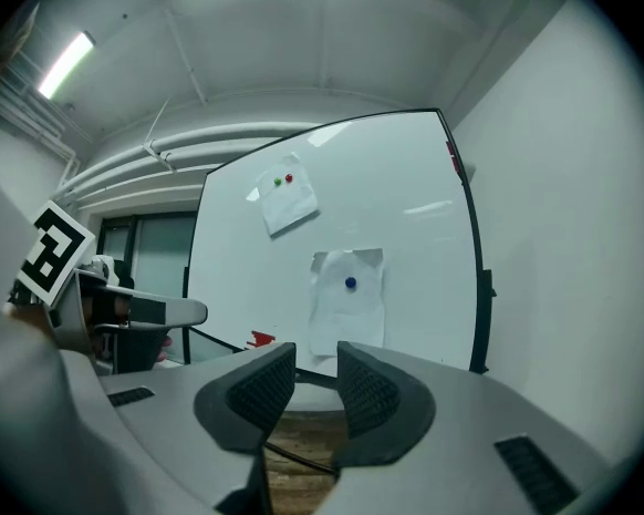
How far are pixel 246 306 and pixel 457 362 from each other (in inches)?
26.89

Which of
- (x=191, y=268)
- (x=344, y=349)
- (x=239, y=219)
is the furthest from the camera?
(x=191, y=268)

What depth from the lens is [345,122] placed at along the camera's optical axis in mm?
550

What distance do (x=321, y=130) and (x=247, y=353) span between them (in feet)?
2.498

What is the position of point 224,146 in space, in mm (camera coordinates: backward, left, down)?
(-1041, 752, -861)

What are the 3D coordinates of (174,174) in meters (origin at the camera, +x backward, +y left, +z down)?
(-1.202, 1.433, -0.818)

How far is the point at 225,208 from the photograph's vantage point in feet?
2.317

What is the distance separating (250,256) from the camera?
59.8cm

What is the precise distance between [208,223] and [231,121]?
149.6 centimetres

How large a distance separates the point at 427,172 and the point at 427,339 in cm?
46.8

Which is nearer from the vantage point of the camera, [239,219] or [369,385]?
[369,385]

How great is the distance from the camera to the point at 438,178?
1.340 feet

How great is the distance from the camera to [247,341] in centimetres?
54.4

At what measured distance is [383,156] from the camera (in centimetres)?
47.8

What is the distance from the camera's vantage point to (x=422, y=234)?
408mm

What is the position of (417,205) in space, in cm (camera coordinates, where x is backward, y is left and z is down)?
(-42.1, -26.7, -14.5)

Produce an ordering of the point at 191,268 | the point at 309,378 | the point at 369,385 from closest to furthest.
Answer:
the point at 369,385
the point at 309,378
the point at 191,268

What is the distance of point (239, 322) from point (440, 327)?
0.655 metres

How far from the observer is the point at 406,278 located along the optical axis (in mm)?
405

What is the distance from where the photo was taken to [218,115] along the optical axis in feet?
4.323

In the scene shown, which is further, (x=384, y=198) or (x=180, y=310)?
(x=384, y=198)

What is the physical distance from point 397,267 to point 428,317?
0.151 meters
